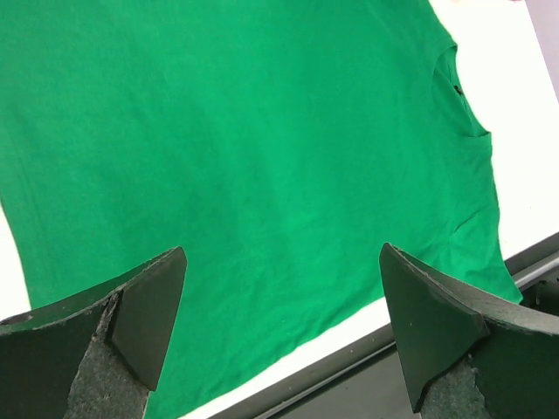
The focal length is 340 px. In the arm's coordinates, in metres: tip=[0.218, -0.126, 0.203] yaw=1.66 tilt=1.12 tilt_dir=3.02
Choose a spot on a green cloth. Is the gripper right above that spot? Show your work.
Green cloth: at (276, 139)
Going straight down, the gripper lands at: (201, 267)
Gap right in the image: about 0.075 m
Gap up in the image: about 0.140 m
Image right, in the arm's axes = (cos(yaw), sin(yaw)) = (cos(1.66), sin(1.66)) = (-0.089, 0.996)
Image up, in the arm's axes = (-sin(yaw), cos(yaw)) = (-0.996, -0.089)
Move = gap right * image right + gap up * image up = 0.075 * (-0.089, 0.996) + 0.140 * (-0.996, -0.089) = (-0.146, 0.062) m
Target = tip + move = (0.218, -0.126) + (-0.146, 0.062) = (0.072, -0.064) m
Length of the move = sqrt((-0.146)^2 + 0.062^2) = 0.159 m
Lined up (within 0.02 m)? 0.159 >= 0.02, so no
